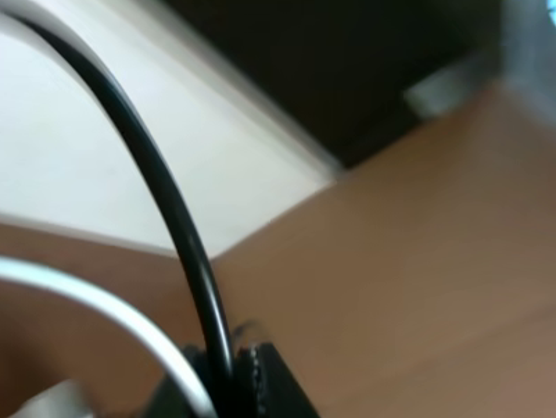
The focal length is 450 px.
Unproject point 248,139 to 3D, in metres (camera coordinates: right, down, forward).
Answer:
(-0.051, -0.116, 0.753)

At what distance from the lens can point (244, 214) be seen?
3.269 feet

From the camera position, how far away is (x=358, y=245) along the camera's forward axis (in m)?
0.985

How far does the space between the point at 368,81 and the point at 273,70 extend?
0.237 meters

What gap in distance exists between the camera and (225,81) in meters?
0.630

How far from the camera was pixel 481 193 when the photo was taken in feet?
2.994

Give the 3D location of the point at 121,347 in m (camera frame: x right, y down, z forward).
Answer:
(-0.252, 0.222, 0.699)

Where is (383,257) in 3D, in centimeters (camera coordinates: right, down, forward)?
(21.4, 10.0, 95.9)

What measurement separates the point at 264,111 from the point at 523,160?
51.0cm

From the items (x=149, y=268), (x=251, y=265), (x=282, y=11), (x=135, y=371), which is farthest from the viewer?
(x=251, y=265)

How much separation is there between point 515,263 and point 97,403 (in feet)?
2.452

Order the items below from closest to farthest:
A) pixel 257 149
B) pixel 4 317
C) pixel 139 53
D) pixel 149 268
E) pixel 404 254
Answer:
pixel 139 53, pixel 4 317, pixel 257 149, pixel 149 268, pixel 404 254

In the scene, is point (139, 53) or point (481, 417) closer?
point (139, 53)

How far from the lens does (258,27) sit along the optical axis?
0.633 meters

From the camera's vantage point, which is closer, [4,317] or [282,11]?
[4,317]

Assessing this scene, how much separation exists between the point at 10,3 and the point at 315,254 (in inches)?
30.35

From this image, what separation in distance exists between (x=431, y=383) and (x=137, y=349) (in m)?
0.548

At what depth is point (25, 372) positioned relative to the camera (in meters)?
0.532

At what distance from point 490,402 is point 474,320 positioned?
0.463 ft

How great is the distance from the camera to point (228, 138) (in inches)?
28.57

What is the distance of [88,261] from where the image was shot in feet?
2.425

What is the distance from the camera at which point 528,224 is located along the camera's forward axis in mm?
871

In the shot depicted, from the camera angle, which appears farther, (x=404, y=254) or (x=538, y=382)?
(x=404, y=254)
